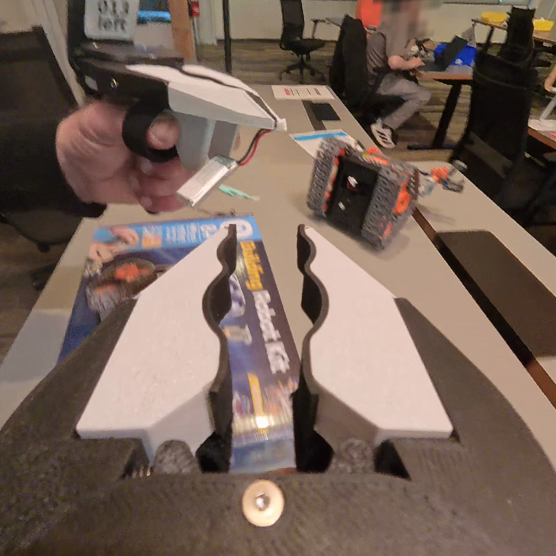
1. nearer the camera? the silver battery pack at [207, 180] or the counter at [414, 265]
The silver battery pack
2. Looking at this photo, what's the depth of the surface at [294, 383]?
316 mm
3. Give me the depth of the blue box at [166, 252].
439 mm
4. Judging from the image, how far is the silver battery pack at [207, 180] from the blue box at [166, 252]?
254 mm
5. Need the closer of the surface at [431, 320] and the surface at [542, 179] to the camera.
The surface at [431, 320]
